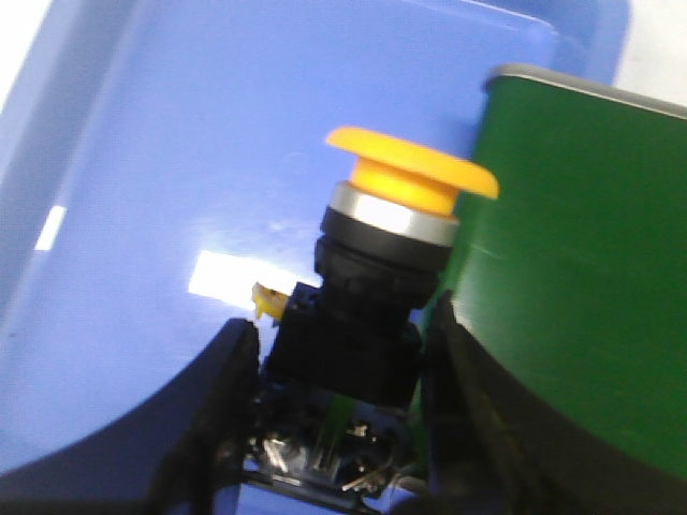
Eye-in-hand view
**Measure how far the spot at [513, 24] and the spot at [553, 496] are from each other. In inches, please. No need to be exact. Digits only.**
10

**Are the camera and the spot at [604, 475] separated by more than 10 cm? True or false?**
False.

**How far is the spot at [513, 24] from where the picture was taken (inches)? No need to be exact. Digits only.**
11

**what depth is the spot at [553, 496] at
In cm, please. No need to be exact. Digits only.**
6

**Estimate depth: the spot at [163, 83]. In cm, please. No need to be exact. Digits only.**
26

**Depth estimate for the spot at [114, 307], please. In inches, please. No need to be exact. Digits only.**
10

